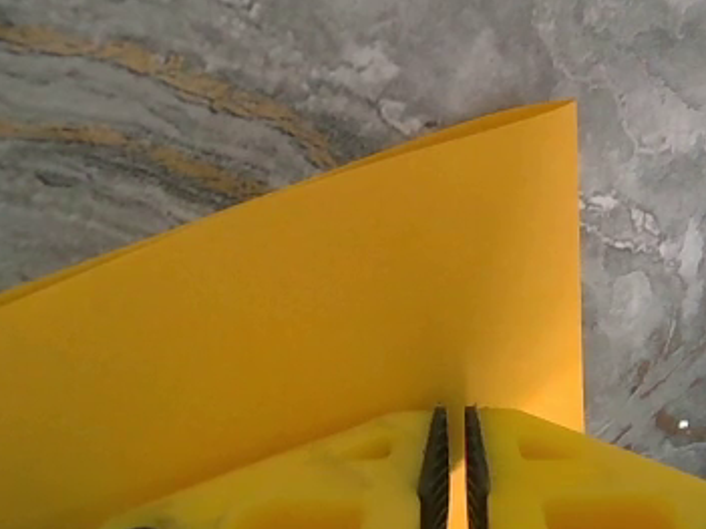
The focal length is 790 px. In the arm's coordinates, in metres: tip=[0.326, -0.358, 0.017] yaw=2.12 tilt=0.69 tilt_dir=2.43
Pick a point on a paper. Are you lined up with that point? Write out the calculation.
Paper: at (403, 282)
Going straight down, the gripper lands at: (439, 440)
Error right in the picture ≈ -0.006 m
Error up in the picture ≈ 0.023 m
Picture right, in the arm's axes = (cos(yaw), sin(yaw)) = (cos(2.12), sin(2.12)) = (-0.522, 0.853)
Picture up, in the arm's axes = (-sin(yaw), cos(yaw)) = (-0.853, -0.522)
Move = error right × picture right + error up × picture up = -0.006 × (-0.522, 0.853) + 0.023 × (-0.853, -0.522) = (-0.016, -0.017) m
Goal = tip + move = (0.326, -0.358) + (-0.016, -0.017) = (0.310, -0.375) m
Distance to move = √((-0.016)² + (-0.017)²) = 0.023 m
Lined up (within 0.02 m)? 0.023 ≥ 0.02, so no
